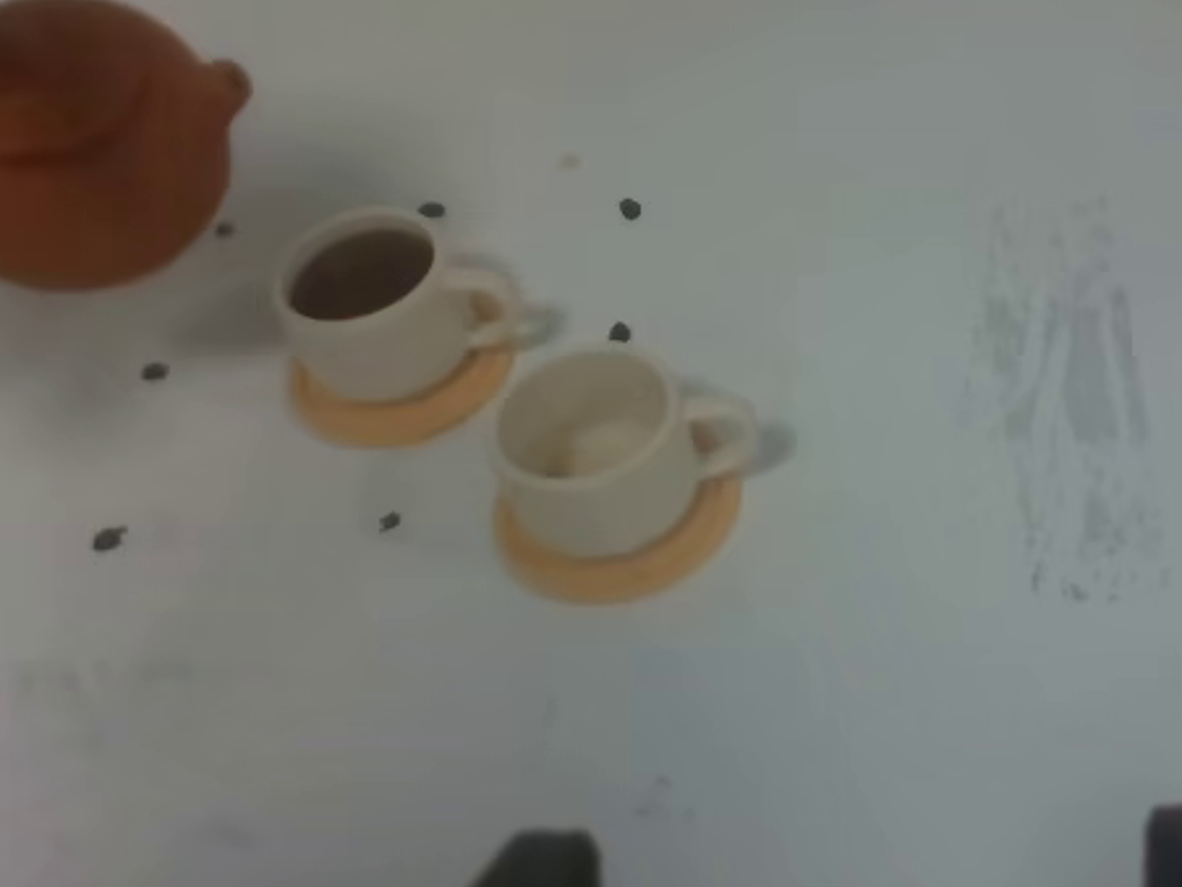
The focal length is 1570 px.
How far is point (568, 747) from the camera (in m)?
0.416
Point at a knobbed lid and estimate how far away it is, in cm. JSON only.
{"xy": [50, 61], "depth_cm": 41.7}
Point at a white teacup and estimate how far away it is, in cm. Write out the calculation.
Position in the image: (626, 487)
Opposite edges: (545, 360), (681, 519)
Apparent size = sqrt((681 - 545)^2 + (519 - 360)^2) = 209 px
True size: about 6.2 cm
Depth = focal length * true size / apparent size = 1570 * 6.2 / 209 = 46.6 cm
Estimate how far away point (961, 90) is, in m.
0.580
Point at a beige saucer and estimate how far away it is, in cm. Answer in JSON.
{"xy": [406, 422], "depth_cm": 49.7}
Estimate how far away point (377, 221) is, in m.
0.501
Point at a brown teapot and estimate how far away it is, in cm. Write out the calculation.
Position in the image: (92, 116)
Opposite edges: (105, 1), (105, 283)
Apparent size = 283 - 1 = 282 px
True size: about 7.6 cm
Depth = focal length * true size / apparent size = 1570 * 7.6 / 282 = 42.3 cm
